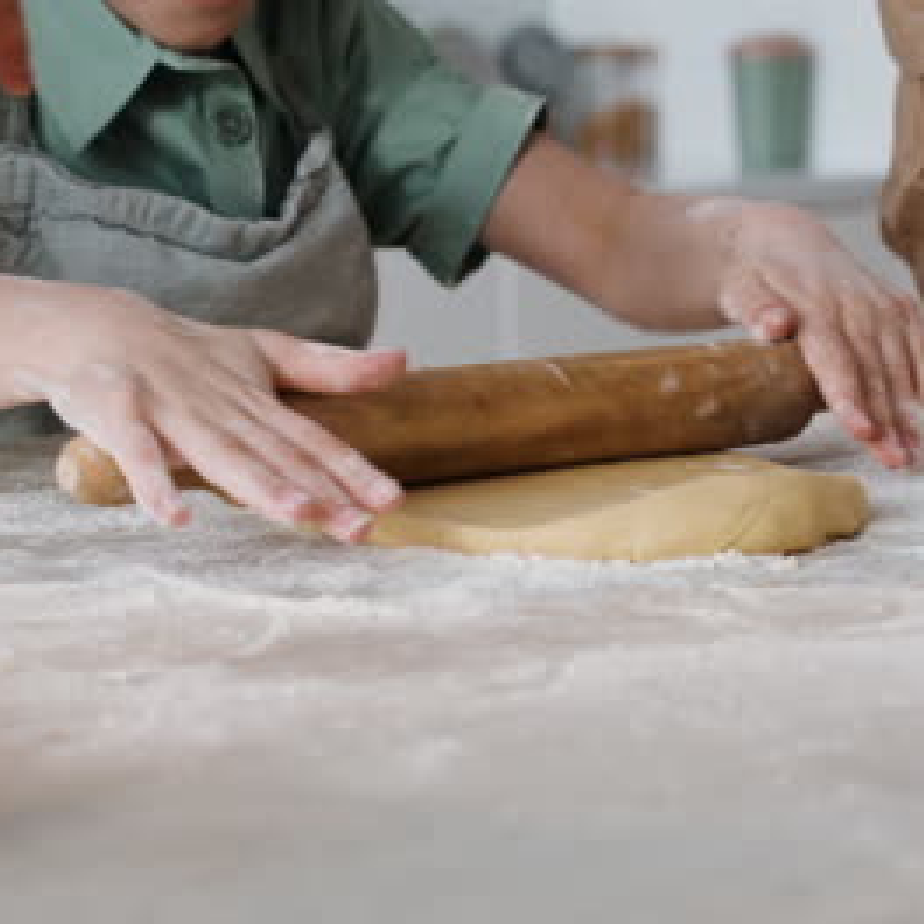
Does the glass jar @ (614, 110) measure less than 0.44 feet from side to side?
Yes

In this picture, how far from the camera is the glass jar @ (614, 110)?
It's about 9.9 feet away.

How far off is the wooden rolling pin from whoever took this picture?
4.8 feet from the camera.

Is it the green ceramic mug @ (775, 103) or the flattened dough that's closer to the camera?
It's the flattened dough.

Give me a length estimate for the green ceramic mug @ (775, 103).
Best guess, 0.4 feet.

